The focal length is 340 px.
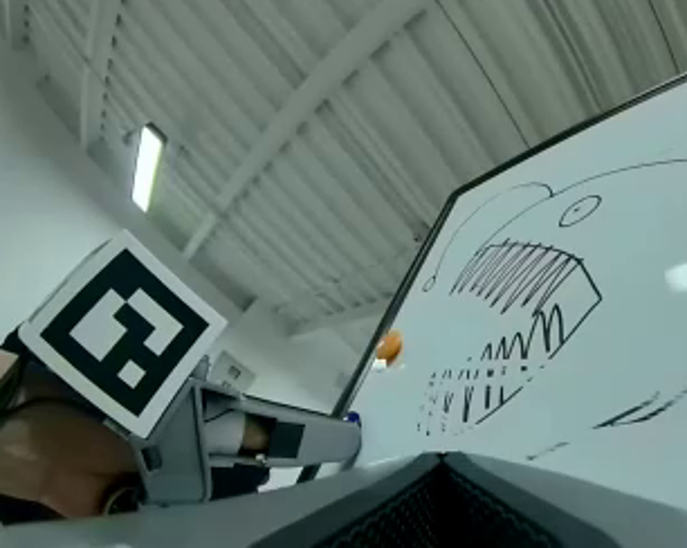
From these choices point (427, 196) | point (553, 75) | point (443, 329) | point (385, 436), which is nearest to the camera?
point (385, 436)

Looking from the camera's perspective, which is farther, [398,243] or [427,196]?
[398,243]

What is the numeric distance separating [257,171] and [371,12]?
4.615 ft

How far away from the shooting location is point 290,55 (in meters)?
1.736

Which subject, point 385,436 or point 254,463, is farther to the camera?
point 385,436

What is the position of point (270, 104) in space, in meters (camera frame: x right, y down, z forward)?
(-0.480, -1.028, 2.042)

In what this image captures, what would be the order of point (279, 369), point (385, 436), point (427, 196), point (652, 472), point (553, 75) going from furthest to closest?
point (279, 369), point (427, 196), point (553, 75), point (385, 436), point (652, 472)

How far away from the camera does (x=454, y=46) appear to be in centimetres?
127.5

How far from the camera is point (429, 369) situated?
222 millimetres

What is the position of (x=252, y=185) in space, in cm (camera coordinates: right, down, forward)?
(-70.7, -67.2, 265.1)

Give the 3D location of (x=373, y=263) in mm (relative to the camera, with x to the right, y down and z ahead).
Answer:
(226, -78, 2598)

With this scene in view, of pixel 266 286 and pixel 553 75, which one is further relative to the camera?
pixel 266 286

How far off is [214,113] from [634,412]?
274.0 centimetres

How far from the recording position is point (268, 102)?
2.040m

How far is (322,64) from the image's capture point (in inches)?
65.01

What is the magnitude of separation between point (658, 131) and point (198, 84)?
2684 mm

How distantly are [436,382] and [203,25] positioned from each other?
2.513 m

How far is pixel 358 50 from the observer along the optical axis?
59.23 inches

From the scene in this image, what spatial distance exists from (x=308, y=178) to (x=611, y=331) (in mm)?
2315

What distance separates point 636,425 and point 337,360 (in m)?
3.839

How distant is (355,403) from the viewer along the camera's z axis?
0.884 feet

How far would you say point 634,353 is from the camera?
10.7cm

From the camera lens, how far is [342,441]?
204mm
